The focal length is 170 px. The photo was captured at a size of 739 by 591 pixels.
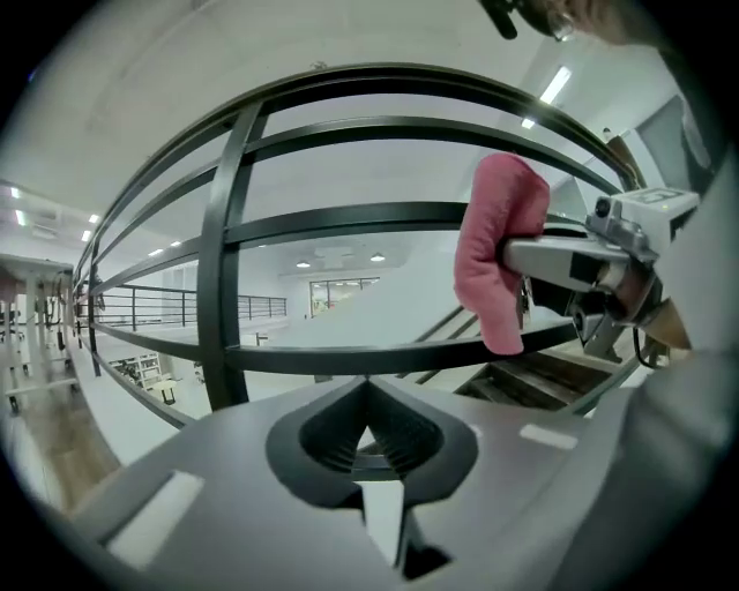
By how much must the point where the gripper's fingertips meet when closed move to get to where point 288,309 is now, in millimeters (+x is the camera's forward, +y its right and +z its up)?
(6941, -3294, -636)

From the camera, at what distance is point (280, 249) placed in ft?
19.588

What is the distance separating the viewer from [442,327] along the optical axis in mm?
1457

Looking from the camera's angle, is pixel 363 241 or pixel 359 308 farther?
pixel 363 241

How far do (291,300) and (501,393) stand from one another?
7393 millimetres

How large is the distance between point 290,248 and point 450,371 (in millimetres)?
6226

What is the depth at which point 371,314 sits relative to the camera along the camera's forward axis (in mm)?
1540

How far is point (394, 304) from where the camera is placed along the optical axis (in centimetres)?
153.3

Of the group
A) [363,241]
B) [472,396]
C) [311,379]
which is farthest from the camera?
[363,241]

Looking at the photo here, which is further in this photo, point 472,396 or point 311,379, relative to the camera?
point 311,379

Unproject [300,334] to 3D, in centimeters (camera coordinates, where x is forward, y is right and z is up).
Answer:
(157.1, -61.0, -38.3)

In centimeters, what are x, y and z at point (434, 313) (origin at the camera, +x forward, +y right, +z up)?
(148.9, 61.8, -17.6)

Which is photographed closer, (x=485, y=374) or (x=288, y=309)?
(x=485, y=374)

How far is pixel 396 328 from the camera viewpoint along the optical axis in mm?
1506

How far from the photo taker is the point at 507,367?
1.129 m

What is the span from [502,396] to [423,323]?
855mm

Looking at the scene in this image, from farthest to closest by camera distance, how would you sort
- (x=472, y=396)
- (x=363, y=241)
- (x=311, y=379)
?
(x=363, y=241)
(x=311, y=379)
(x=472, y=396)

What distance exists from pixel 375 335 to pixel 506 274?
1.452 meters

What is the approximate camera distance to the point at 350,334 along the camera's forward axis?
153.6 centimetres

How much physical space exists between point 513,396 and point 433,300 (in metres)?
0.999

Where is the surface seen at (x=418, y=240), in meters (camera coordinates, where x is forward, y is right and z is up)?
(4.915, 1.571, 1.575)

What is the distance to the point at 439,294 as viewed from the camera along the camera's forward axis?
150.6cm

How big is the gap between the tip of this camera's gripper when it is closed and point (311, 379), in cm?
166.9

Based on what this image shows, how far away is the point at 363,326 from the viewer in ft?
5.036

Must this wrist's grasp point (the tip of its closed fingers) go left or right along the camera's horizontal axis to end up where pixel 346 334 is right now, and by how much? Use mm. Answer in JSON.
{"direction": "left", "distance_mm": 174}

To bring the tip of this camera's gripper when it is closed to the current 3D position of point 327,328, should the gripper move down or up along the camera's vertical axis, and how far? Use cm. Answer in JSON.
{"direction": "down", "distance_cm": 26.4}

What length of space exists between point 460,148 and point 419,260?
164.0 cm
